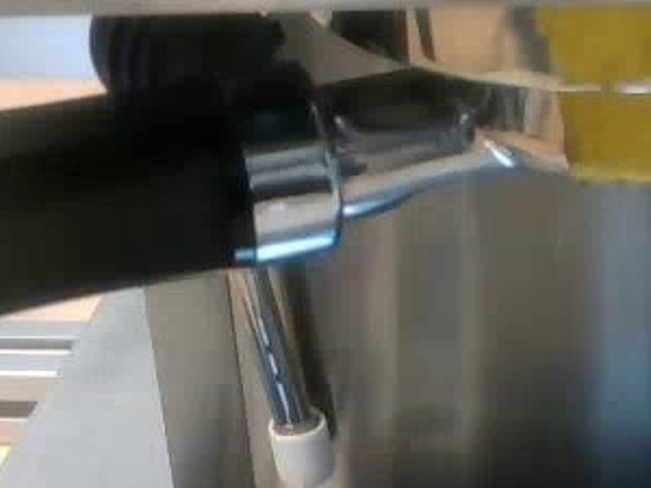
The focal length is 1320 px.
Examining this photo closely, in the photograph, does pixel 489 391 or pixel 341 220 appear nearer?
pixel 341 220

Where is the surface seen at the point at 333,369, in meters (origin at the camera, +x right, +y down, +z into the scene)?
(0.001, 0.026, 0.274)

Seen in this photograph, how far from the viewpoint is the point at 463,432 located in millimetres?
279

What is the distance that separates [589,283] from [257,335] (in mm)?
67

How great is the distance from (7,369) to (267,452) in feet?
0.58

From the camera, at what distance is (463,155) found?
173 mm

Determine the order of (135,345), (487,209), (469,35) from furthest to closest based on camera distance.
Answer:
(135,345), (487,209), (469,35)

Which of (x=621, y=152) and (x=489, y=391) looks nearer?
(x=621, y=152)

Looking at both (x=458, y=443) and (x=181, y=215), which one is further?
(x=458, y=443)

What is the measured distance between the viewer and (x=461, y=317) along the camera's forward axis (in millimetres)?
265

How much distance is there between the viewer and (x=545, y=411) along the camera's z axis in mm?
275

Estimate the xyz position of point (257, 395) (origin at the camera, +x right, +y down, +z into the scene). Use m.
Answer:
(-0.015, 0.033, 0.287)

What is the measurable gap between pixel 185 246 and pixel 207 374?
12.7 cm

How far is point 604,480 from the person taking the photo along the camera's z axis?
282 millimetres

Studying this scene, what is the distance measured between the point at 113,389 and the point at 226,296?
0.354 ft

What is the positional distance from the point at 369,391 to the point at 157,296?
0.05 meters

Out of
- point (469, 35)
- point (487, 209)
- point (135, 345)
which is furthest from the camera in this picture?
point (135, 345)

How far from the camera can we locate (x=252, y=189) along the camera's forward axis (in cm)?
16.6

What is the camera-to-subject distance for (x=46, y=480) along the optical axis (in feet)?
1.13

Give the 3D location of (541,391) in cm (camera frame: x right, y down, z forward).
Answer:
(4.5, 3.1, 27.3)

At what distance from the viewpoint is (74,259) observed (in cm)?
16.3

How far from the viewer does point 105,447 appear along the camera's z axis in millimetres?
352

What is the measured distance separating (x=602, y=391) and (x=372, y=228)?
0.06 metres
